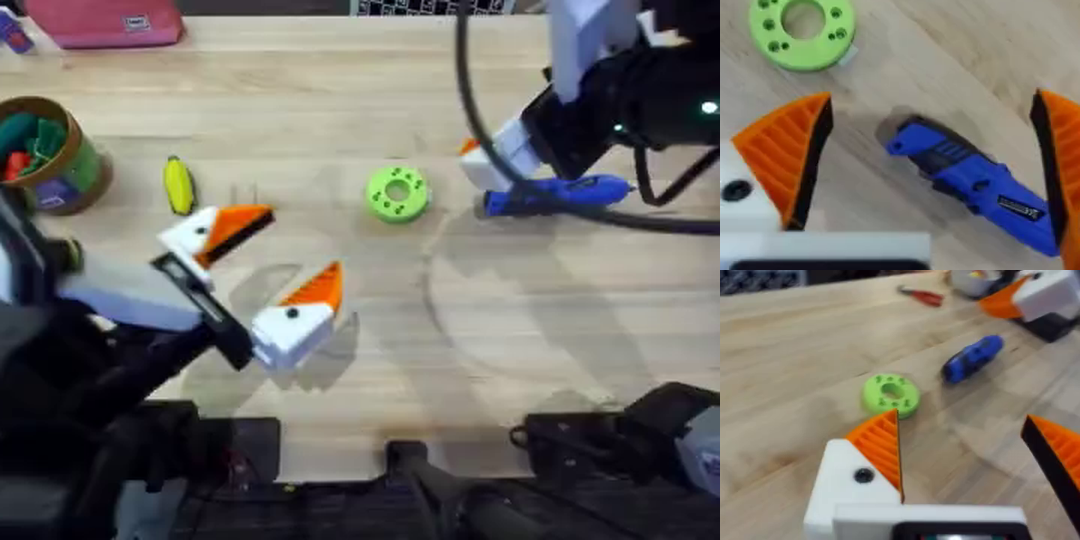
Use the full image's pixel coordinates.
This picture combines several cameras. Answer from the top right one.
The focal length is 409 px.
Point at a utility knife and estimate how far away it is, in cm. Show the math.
Position in the image: (973, 182)
Opposite edges: (967, 207), (996, 163)
Size in pixels = sqrt((996 - 967)^2 + (207 - 163)^2) = 53 px
Real size ≈ 5.0 cm
Distance from the camera = focal length * real size / size in pixels = 409 * 5.0 / 53 = 38.6 cm
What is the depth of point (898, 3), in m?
0.401
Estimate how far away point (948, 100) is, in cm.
41.0
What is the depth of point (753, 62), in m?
0.362
